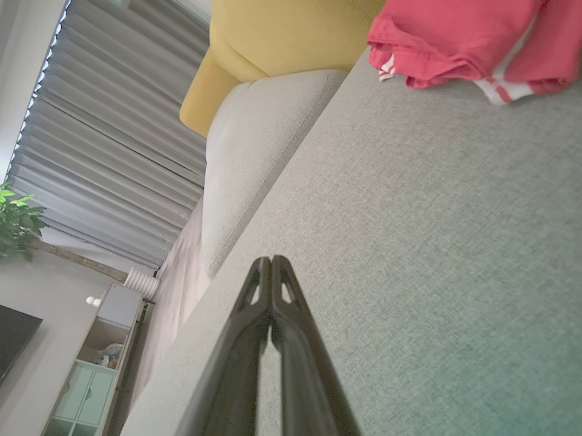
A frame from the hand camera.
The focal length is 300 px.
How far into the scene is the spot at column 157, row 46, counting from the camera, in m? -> 3.09 m
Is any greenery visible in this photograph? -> Yes, green leaves are visible.
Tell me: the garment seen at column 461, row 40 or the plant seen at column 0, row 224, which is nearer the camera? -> the garment
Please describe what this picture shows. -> The picture shows a tilted view of a grey sofa with yellow cushions and a pinkish-red piece of fabric with white trim on it, with a gripper in the foreground and a plant, window blinds and a cabinet in the background.
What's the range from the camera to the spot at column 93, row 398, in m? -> 1.81 m
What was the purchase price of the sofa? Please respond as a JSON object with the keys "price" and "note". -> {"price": null, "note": "The purchase price cannot be determined from the photograph."}
